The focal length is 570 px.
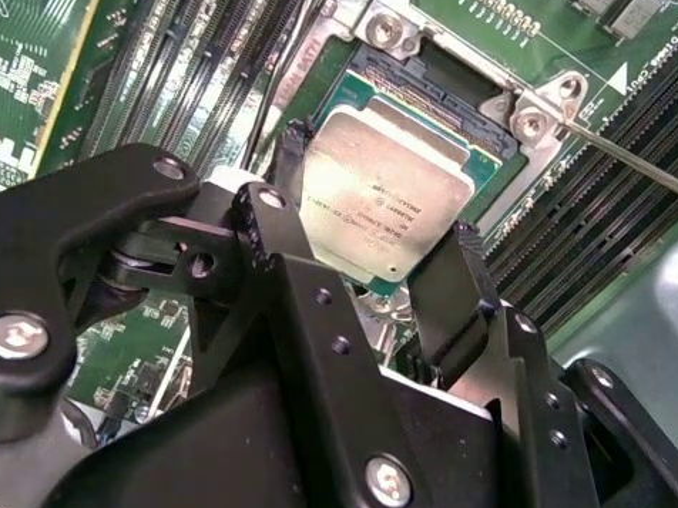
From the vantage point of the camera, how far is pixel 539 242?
17.3 cm

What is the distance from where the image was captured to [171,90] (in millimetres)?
146

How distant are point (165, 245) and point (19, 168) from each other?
3.47 inches

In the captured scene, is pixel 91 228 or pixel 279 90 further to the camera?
pixel 279 90

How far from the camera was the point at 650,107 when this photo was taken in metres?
0.146

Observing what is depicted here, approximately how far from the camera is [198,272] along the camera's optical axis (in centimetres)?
10.8

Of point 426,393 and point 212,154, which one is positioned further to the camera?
point 212,154

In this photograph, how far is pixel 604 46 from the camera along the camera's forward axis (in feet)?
0.464

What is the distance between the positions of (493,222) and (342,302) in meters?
0.094

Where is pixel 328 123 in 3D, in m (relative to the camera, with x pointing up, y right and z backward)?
(0.032, -0.003, -0.135)

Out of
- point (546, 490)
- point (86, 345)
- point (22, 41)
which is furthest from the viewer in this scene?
point (86, 345)

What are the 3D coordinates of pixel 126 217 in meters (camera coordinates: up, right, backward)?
(0.006, -0.035, -0.091)

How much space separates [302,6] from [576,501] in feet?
0.388

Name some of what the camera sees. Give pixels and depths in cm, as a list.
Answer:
- cpu [378,198]: 14.5 cm
- thin metal locking lever [674,187]: 11.1 cm

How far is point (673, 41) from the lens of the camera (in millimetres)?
141

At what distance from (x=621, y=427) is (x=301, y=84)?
107 millimetres

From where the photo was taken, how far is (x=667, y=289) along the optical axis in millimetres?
175

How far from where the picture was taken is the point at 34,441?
0.202 ft
